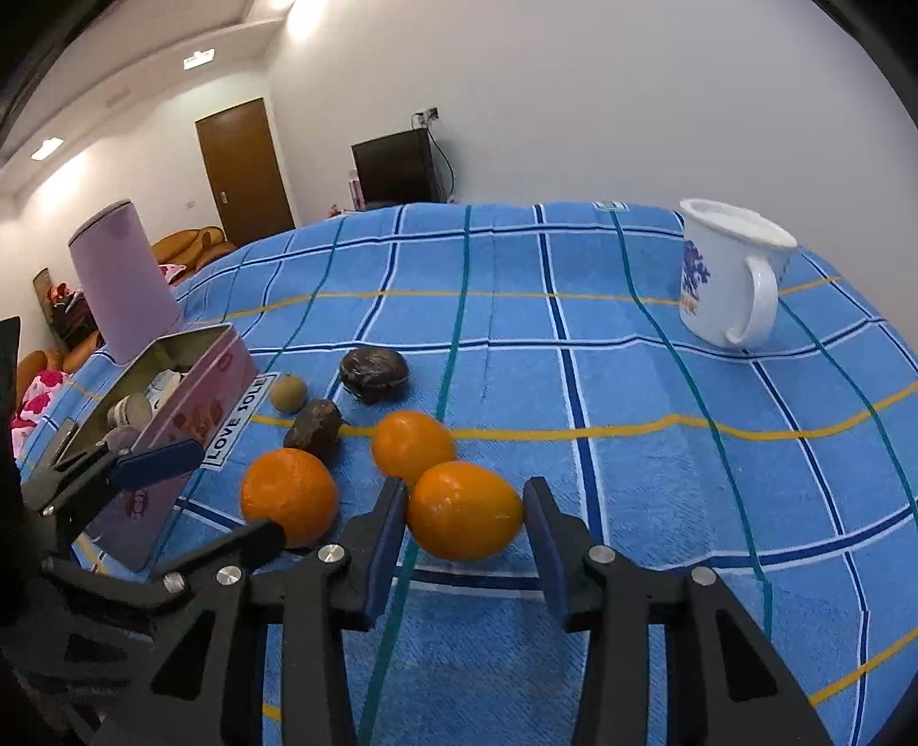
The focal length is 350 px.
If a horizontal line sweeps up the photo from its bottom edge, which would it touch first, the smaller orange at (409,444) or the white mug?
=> the smaller orange
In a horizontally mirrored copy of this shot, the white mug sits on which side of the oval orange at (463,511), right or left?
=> left
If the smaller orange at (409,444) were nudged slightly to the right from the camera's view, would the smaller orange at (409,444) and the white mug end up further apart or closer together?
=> closer together
